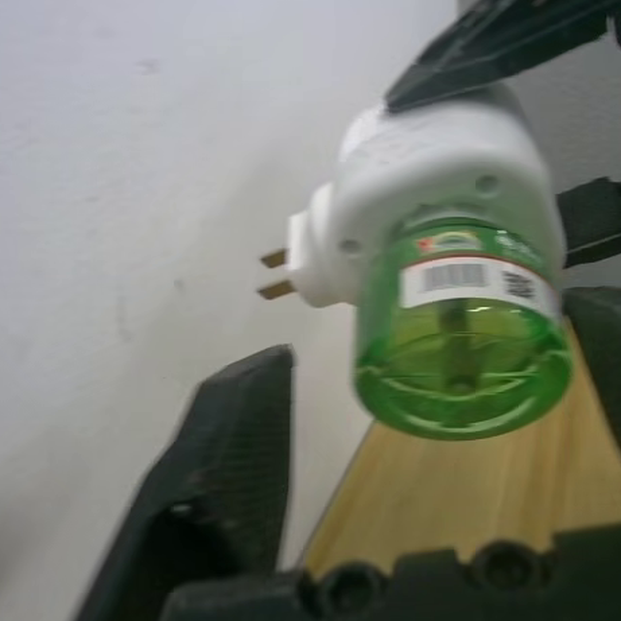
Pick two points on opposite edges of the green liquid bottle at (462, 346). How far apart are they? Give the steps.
True size ≈ 4.4 cm
Endpoints: (462, 218), (462, 438)
Size in the image = 438 - 218 = 220 px
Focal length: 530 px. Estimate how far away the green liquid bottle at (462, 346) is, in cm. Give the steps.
Depth = focal length * true size / size in the image = 530 * 4.4 / 220 = 10.6 cm
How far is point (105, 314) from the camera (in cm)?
19.0
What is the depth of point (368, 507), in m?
0.315
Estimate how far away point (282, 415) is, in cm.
9.2
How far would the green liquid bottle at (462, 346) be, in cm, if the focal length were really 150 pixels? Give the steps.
Depth = focal length * true size / size in the image = 150 * 4.4 / 220 = 3.0 cm
